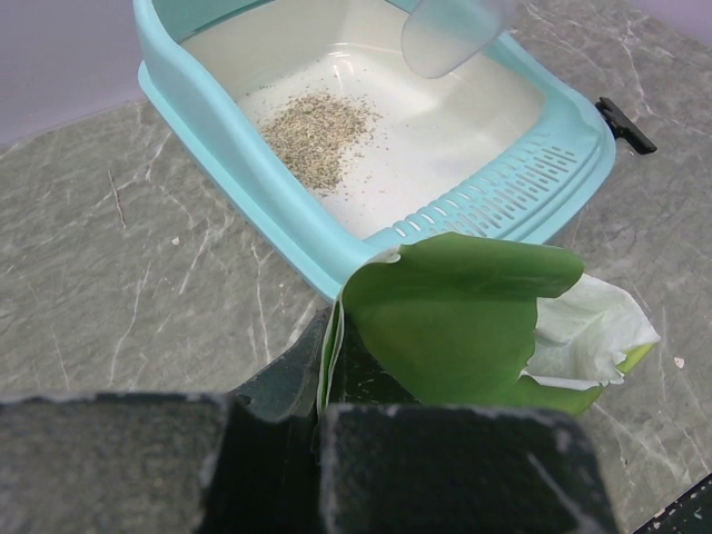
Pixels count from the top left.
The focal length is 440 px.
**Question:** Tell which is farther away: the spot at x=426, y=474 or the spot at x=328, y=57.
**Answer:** The spot at x=328, y=57

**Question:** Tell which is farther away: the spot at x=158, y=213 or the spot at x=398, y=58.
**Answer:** The spot at x=398, y=58

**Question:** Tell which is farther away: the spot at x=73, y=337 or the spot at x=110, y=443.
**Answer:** The spot at x=73, y=337

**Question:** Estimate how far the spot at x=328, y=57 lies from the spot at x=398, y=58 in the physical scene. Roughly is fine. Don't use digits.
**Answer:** One hundred nine millimetres

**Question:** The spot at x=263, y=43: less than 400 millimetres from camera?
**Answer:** No

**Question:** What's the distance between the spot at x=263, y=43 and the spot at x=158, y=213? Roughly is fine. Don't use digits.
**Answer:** Two hundred seventy millimetres

